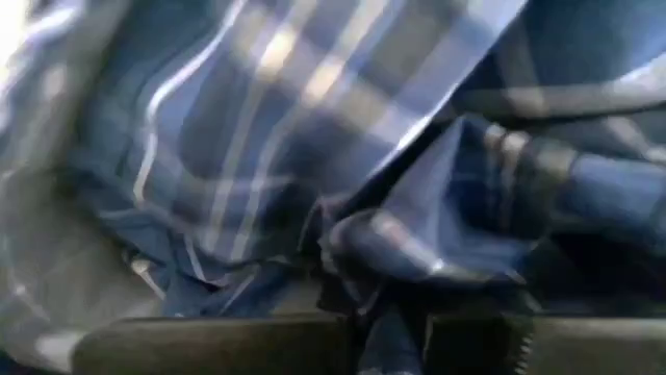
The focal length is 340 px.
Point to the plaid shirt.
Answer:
(387, 311)

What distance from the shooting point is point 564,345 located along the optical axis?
0.037m

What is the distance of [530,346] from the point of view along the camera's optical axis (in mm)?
36

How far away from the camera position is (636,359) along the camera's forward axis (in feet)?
0.121

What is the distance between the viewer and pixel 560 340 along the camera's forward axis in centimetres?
3.7

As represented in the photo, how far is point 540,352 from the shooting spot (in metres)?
0.037

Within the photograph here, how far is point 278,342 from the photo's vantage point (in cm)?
3.7

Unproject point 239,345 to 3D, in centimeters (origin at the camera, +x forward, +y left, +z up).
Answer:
(3.7, 1.1, -1.7)

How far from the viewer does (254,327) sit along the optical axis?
36mm

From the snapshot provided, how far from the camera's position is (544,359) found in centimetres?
3.7
